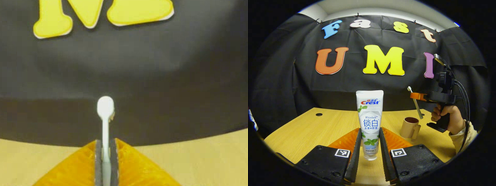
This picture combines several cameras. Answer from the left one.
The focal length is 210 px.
(1) camera to pixel <4, 24> distance pls
Measure in meters.
Solution: 0.452
(2) From the camera, how far is the desktop at <241, 179>? Measure in meters.
Solution: 0.311
(3) If you measured from the camera, would pixel <79, 127> or pixel <105, 49> be closer?
Solution: pixel <105, 49>
